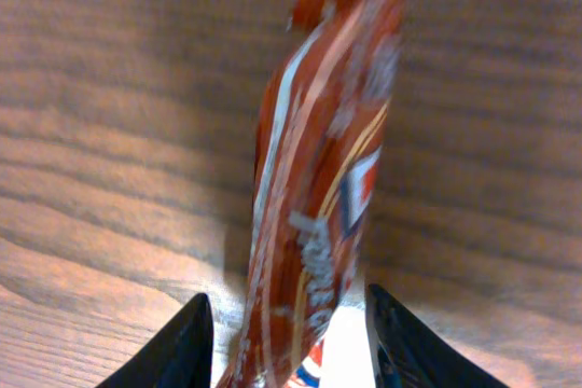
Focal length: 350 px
fingertips to the red packet seen at [322, 113]: 6 cm
